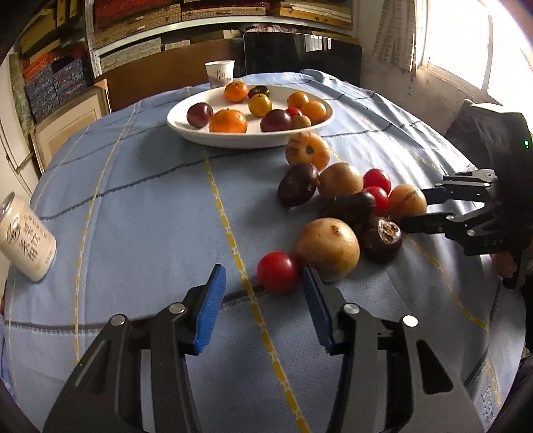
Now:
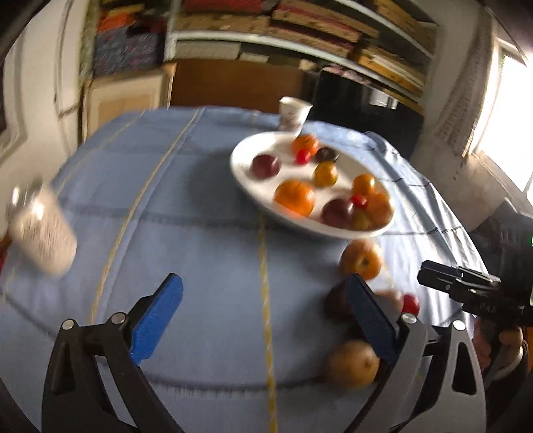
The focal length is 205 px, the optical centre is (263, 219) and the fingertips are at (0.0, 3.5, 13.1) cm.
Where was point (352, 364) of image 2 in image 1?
[319, 233]
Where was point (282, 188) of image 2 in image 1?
[213, 118]
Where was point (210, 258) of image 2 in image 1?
[163, 197]
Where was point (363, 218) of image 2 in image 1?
[303, 121]
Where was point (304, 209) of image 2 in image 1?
[237, 127]
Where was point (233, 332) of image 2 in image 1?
[197, 248]
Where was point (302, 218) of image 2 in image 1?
[239, 135]
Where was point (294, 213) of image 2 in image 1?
[230, 133]
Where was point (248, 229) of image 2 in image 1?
[194, 164]
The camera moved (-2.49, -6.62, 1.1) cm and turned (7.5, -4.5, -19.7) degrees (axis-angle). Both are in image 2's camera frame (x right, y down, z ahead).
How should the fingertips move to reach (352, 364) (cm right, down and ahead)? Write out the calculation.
Match in image 1: (319, 233)
Lens distortion: too large to triangulate
Depth by eye ≈ 11.1 cm
Right of the camera ≈ 6.4 cm
Down from the camera ≈ 10.5 cm
Offset = (right, down, depth) − fingertips = (6.4, 10.5, 11.1) − (0.0, 3.5, 13.1) = (6.4, 7.0, -2.0) cm
Would closing now pinch that exact spot? no
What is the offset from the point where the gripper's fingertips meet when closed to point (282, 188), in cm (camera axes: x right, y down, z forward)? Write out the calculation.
Match in image 1: (213, 118)
Lens distortion: too large to triangulate
Depth by eye ≈ 22.2 cm
Right of the camera = (x − centre x) × depth / focal length = (282 − 263) × 22.2 / 205 = 2.1 cm
Down from the camera = (y − centre y) × depth / focal length = (188 − 219) × 22.2 / 205 = -3.4 cm
Offset = (right, down, depth) − fingertips = (2.1, -3.4, 22.2) − (0.0, 3.5, 13.1) = (2.1, -6.9, 9.1) cm
Would closing now pinch that exact spot? no
